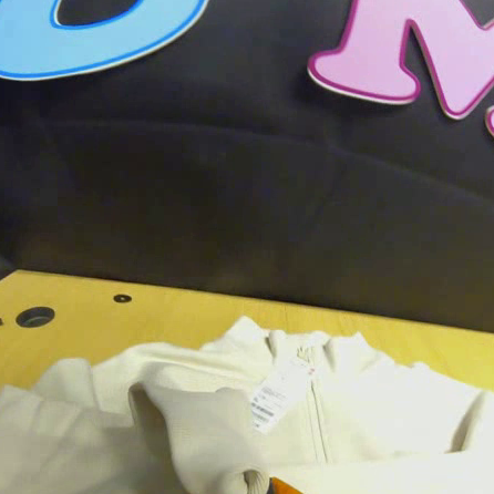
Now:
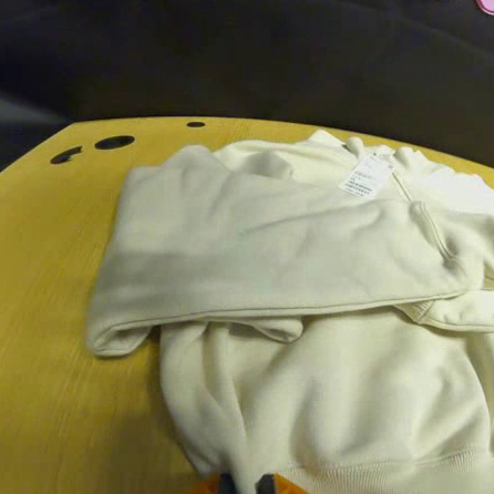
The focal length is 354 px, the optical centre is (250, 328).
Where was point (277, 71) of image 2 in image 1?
[202, 240]
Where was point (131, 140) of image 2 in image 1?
[52, 315]
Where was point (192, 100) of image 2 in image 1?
[123, 265]
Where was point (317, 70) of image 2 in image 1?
[244, 238]
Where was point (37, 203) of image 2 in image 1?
out of view
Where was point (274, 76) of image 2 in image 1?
[199, 246]
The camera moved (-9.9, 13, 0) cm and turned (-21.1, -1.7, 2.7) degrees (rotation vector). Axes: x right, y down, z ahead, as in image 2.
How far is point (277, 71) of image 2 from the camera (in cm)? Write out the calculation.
Match in image 1: (202, 240)
Lens distortion: too large to triangulate
Depth ≈ 37.3 cm
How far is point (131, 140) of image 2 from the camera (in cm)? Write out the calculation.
Match in image 1: (52, 315)
Lens distortion: too large to triangulate
Depth ≈ 41.1 cm
